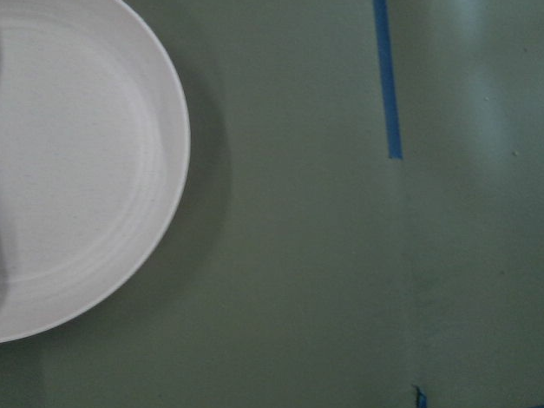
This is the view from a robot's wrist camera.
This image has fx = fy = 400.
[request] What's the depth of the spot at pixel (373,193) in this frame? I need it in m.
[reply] about 0.30 m
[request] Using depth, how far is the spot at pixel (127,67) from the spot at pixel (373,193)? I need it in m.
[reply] about 0.19 m
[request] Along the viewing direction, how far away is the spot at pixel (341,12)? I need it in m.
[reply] about 0.30 m
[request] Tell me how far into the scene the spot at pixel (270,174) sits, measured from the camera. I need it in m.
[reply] about 0.29 m
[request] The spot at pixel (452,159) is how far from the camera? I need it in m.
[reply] about 0.31 m
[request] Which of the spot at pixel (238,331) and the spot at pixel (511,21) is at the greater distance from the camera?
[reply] the spot at pixel (511,21)
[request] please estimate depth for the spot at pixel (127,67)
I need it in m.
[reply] about 0.27 m
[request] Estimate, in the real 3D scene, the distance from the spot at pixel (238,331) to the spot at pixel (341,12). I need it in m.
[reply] about 0.24 m
